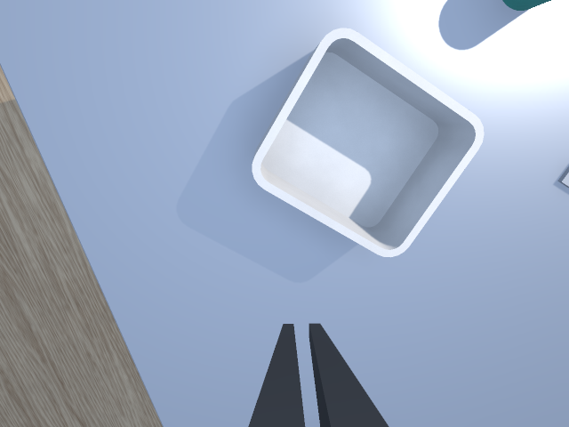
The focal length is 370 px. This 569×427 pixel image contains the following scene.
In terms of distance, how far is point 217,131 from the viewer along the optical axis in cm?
30.4

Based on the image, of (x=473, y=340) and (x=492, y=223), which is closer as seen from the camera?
(x=492, y=223)

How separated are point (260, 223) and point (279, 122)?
10.9 centimetres

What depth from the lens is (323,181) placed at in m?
0.317

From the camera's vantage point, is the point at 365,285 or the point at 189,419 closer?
the point at 365,285

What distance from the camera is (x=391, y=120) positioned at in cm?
30.6

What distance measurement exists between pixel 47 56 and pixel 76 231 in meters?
0.142

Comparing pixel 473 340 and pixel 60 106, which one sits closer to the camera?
pixel 60 106

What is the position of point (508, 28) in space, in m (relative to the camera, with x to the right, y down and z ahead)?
(0.181, -0.149, 0.295)

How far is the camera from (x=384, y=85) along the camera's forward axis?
0.295 meters

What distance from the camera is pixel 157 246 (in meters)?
0.327

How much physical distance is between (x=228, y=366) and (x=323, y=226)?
17.2cm

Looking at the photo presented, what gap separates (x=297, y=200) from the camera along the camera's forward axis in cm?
26.2

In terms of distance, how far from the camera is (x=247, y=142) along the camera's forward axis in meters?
0.308

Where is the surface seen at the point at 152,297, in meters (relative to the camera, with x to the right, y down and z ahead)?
(-0.123, 0.078, 0.340)

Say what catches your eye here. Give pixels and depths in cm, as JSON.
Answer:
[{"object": "bin", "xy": [365, 144], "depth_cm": 31.0}]

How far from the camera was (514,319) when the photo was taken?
0.369 m

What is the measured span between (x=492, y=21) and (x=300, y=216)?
222 millimetres
